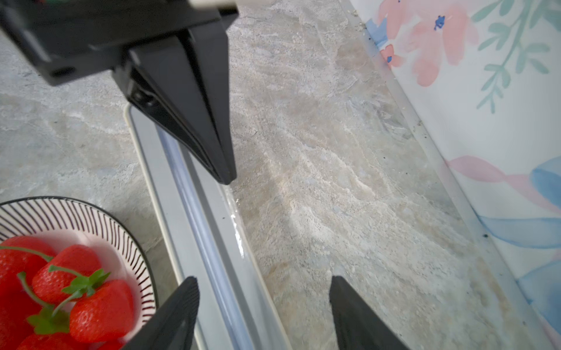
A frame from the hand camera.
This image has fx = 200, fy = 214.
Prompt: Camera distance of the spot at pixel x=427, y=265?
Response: 20.3 centimetres

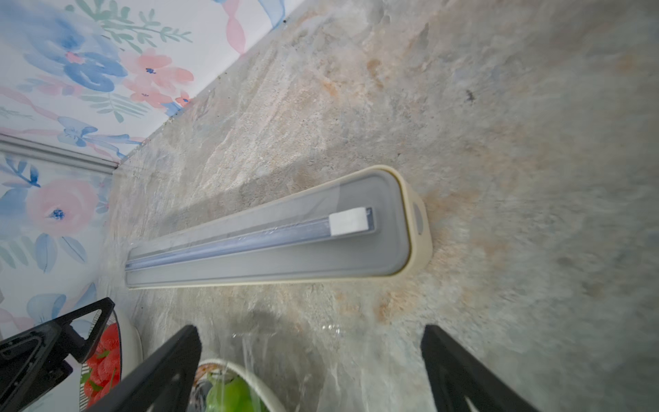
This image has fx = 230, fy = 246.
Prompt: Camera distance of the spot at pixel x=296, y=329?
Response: 20.7 centimetres

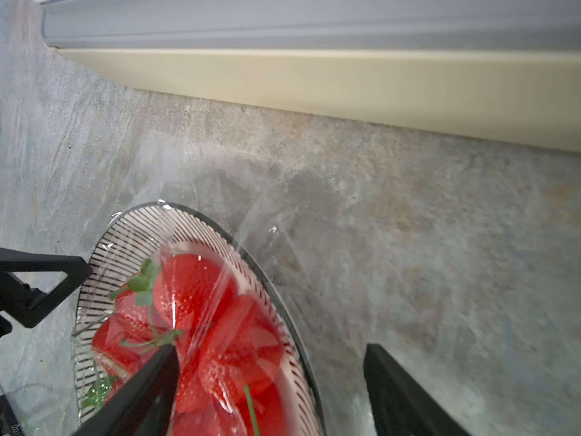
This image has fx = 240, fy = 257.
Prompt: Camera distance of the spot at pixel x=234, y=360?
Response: 10.4 centimetres

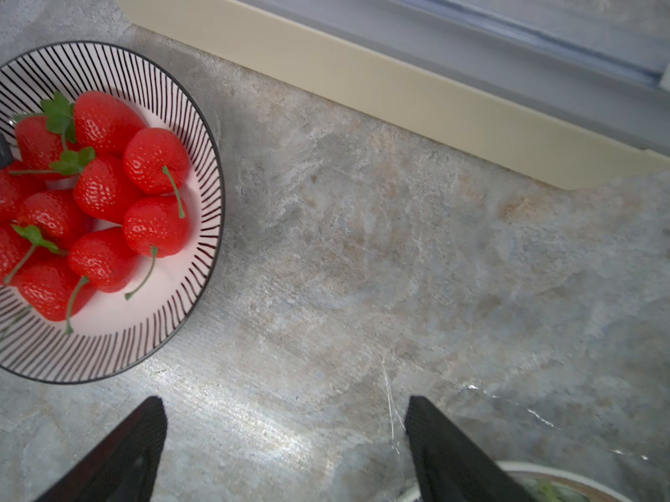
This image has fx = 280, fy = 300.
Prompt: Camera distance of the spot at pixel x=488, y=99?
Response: 16.5 centimetres

